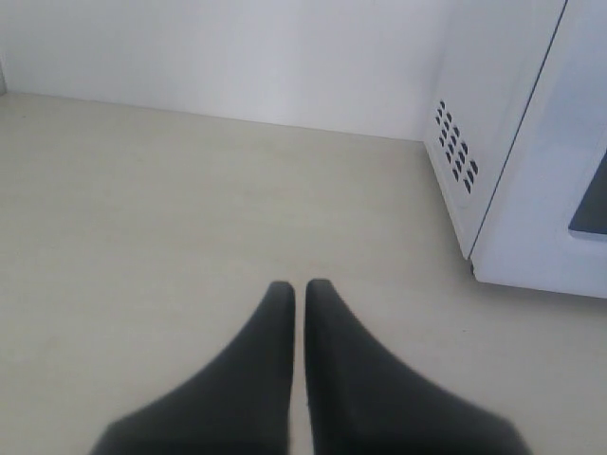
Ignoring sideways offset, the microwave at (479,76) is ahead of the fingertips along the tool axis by 38 centimeters.
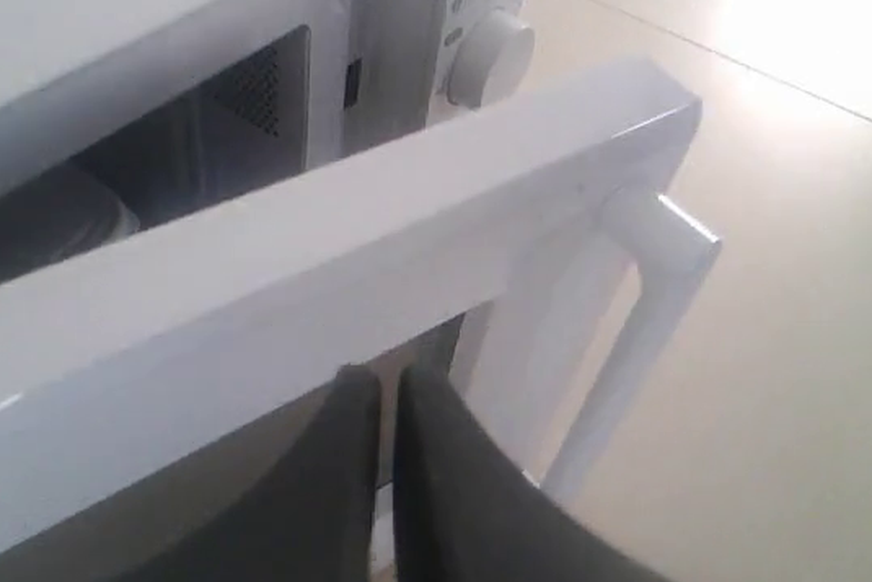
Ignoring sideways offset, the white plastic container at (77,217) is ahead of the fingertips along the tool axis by 23 centimeters.
